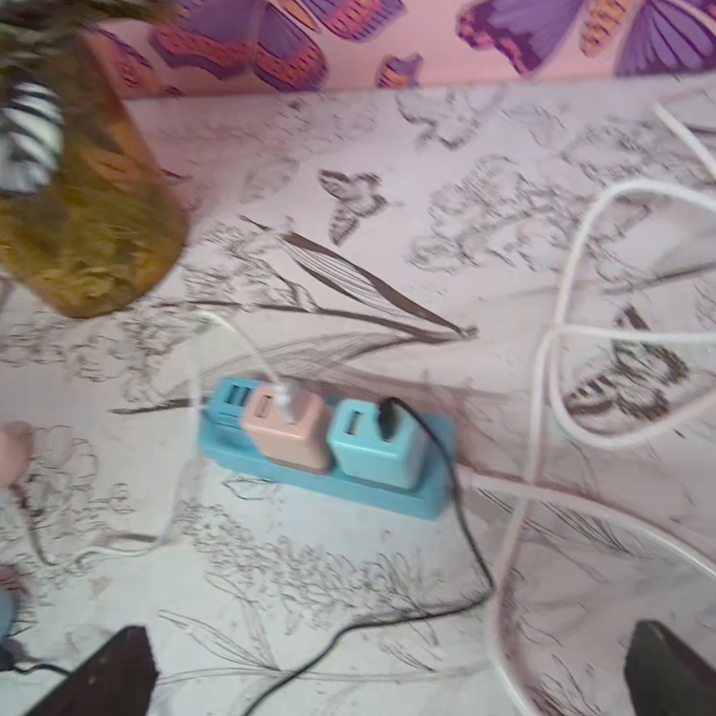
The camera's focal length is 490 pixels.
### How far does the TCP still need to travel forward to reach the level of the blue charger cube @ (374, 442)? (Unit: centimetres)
The blue charger cube @ (374, 442) is 13.1 centimetres ahead.

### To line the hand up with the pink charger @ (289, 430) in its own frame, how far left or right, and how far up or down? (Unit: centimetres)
Aligning the claw with the pink charger @ (289, 430) in the gripper frame takes 5.1 centimetres left and 4.3 centimetres down.

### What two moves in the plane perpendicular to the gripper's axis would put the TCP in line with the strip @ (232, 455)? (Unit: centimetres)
The sideways and vertical offset from the gripper's axis to the strip @ (232, 455) is 9.6 centimetres left and 8.4 centimetres down.

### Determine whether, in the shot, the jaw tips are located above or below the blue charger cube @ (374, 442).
The jaw tips appear below the blue charger cube @ (374, 442) in the shot.

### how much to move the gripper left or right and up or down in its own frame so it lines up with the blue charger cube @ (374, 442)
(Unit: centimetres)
The alignment correction needed for the blue charger cube @ (374, 442) in the tool frame is 0.8 centimetres left and 4.1 centimetres down.

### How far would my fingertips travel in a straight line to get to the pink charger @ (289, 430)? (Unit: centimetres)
Approximately 15.8 centimetres.

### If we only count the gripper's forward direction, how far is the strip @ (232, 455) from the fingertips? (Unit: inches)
It's 7.1 inches.

